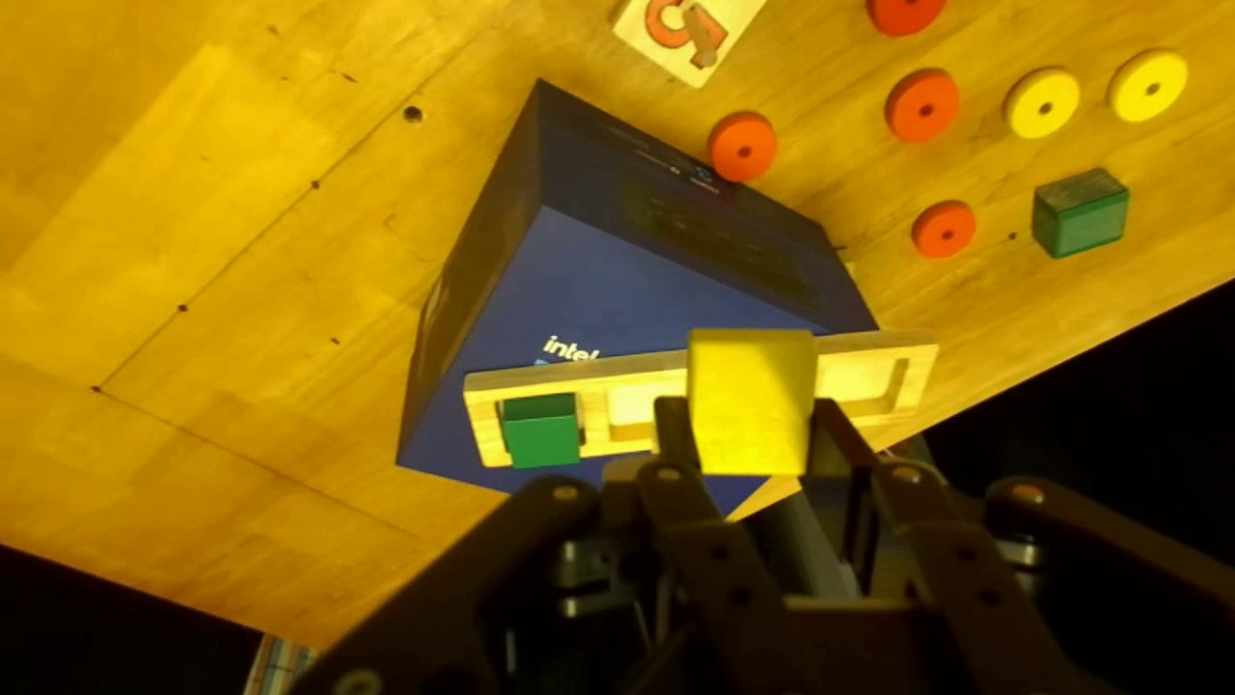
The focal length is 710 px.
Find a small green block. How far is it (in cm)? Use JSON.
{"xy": [543, 431], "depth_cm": 31.4}
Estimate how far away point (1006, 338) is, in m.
0.516
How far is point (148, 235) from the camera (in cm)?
39.3
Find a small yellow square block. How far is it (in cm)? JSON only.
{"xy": [753, 401], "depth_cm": 16.1}
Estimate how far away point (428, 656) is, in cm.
8.5
